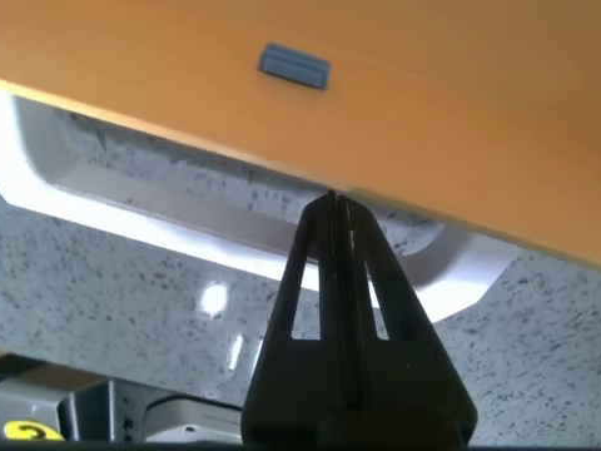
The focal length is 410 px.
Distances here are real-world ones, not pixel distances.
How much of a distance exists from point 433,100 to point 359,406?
0.09 meters

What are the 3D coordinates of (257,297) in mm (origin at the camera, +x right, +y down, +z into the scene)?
(-19, 32, 181)

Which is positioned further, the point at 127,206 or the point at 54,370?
the point at 54,370

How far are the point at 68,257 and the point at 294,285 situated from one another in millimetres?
135

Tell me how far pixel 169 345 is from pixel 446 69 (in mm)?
179

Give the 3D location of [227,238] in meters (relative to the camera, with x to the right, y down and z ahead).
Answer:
(-0.022, 0.004, 0.123)

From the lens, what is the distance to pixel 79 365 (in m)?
0.23

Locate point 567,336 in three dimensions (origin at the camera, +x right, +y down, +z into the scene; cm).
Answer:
(11.7, 4.8, 17.4)

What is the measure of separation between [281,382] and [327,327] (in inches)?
0.58

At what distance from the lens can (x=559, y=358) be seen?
18.4 cm

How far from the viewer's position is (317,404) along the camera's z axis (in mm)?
65

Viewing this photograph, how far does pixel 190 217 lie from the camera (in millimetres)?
124

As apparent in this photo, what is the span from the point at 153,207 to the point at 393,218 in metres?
0.08

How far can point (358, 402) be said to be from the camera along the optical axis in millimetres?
65

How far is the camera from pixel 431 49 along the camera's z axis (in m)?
0.11

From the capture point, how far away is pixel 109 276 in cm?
18.4

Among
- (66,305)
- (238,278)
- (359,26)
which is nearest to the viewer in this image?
(359,26)

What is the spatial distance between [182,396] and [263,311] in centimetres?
19.3

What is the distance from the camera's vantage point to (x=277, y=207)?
15.2 centimetres

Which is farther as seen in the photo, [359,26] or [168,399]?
[168,399]

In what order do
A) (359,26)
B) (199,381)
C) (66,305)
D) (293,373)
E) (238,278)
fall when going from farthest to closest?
(199,381) → (66,305) → (238,278) → (359,26) → (293,373)

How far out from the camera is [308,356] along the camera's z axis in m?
0.07

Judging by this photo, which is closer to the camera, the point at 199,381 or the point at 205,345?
the point at 205,345
